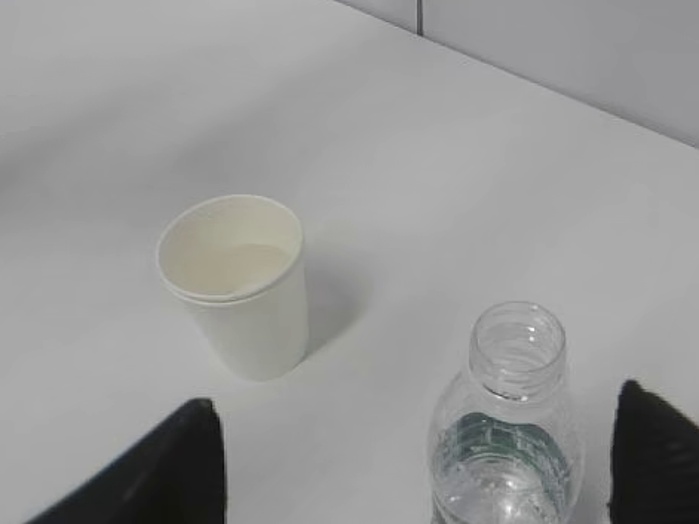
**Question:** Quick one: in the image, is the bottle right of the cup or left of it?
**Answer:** Right.

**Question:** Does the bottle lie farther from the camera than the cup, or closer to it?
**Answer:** Closer.

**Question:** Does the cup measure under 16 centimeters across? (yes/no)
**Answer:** Yes.

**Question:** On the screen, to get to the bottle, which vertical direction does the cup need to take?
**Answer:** Down.

